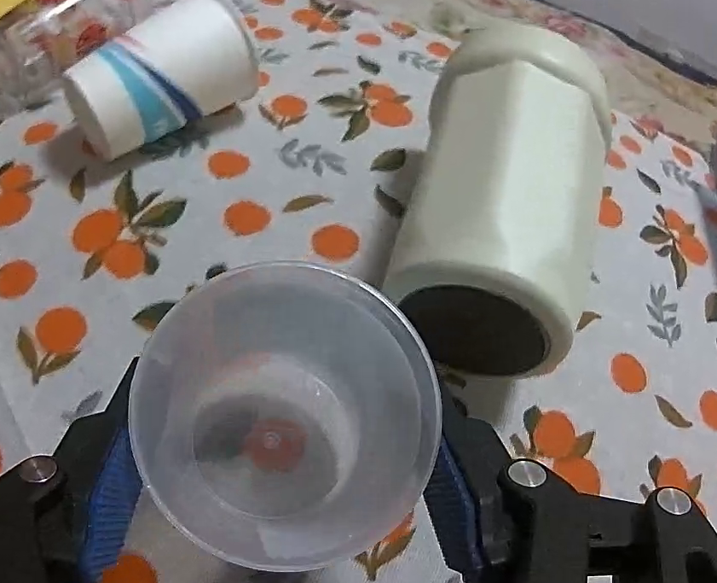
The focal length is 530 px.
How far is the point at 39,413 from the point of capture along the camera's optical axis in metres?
0.159

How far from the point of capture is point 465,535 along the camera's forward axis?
75 millimetres

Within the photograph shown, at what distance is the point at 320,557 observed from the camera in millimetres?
87

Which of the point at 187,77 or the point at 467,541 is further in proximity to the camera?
the point at 187,77

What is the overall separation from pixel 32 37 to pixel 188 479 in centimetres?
27.1

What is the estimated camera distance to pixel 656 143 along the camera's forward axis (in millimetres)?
332

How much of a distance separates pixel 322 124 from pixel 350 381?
0.204m

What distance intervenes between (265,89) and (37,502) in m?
0.272

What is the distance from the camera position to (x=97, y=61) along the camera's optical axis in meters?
0.199

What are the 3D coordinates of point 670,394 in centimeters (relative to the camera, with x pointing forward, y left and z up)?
(21.0, -14.6, -5.1)

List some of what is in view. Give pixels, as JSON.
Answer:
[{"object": "clear plastic cup", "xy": [285, 427]}]

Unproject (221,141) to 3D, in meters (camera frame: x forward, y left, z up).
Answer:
(0.256, 0.070, 0.077)

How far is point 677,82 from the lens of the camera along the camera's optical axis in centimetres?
104.0

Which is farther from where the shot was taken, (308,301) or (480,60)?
(480,60)

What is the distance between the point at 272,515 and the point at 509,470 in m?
0.044

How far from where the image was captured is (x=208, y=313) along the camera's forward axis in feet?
0.316

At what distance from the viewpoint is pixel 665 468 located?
0.616 feet

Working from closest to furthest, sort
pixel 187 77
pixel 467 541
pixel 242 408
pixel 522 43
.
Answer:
pixel 467 541 < pixel 242 408 < pixel 522 43 < pixel 187 77
